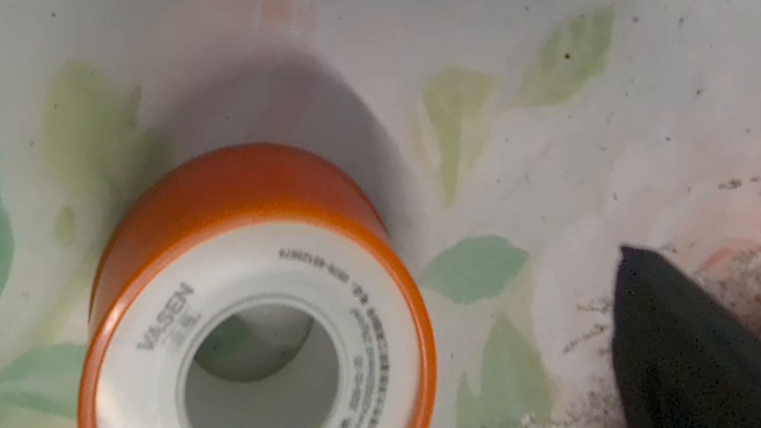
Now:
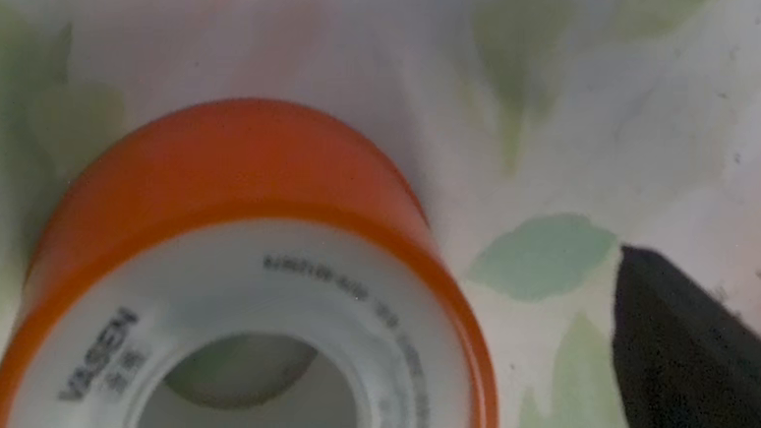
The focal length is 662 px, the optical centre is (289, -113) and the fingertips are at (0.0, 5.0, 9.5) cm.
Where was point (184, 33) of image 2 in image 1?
[219, 94]
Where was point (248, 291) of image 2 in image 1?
[267, 273]
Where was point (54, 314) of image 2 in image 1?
[135, 288]
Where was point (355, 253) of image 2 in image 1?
[342, 249]
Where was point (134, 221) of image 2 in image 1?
[191, 223]
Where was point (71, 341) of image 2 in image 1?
[147, 307]
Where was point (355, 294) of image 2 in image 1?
[340, 278]
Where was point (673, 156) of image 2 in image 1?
[567, 194]
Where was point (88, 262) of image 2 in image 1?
[158, 251]
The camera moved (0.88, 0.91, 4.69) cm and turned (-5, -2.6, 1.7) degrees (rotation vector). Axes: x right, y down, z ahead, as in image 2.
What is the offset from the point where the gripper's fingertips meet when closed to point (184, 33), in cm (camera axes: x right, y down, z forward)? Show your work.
In image 1: (219, 94)
Lens distortion: small
With the camera's turn undone = (219, 94) rotated by (5, 2.6, -1.7) degrees = (256, 33)
Shift in x = 256 - 184 = 72 px
Pixels from centre = 256 - 289 = -33 px
Depth = (focal length · move right - pixels from centre · move ahead) / shift = (662 · 0.88 - (-33) · 4.69) / 72 = (582.56 - (-154.77)) / 72 = 737.33 / 72 = 10.2 cm
Right of the camera ≈ -1.6 cm
Down from the camera ≈ 2.1 cm
Offset = (right, down, depth) - fingertips = (-1.6, 2.1, 10.2) - (0.0, 5.0, 9.5) = (-1.6, -2.9, 0.7) cm
If I closed now, would that point be between the fingertips? no
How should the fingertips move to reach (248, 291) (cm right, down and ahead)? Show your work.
In image 1: (267, 273)
Lens distortion: small, but non-square pixels can throw off triangulation
Depth by eye ≈ 8.8 cm
Right of the camera ≈ -0.5 cm
Down from the camera ≈ 5.0 cm
Offset = (right, down, depth) - fingertips = (-0.5, 5.0, 8.8) - (0.0, 5.0, 9.5) = (-0.5, 0.0, -0.7) cm
If I closed now, would that point be between the fingertips? yes
